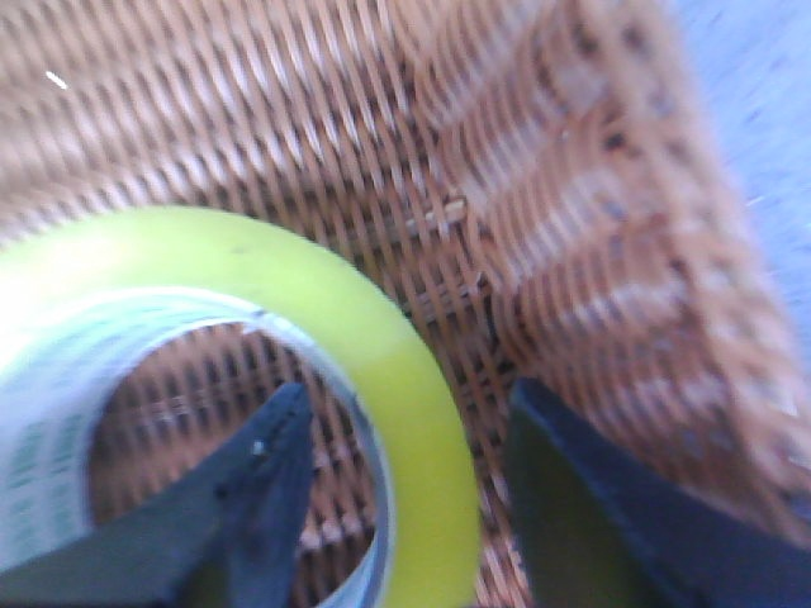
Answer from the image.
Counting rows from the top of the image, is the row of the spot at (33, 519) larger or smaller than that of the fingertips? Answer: larger
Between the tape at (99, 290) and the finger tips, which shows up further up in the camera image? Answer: the tape at (99, 290)
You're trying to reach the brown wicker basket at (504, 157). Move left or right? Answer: right
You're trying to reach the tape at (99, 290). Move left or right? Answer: left
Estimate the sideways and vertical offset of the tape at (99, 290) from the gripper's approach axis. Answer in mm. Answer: left by 53; up by 31
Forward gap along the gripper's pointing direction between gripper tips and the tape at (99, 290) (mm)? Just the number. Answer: 5
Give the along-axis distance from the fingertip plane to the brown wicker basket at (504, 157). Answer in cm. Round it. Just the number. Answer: 5
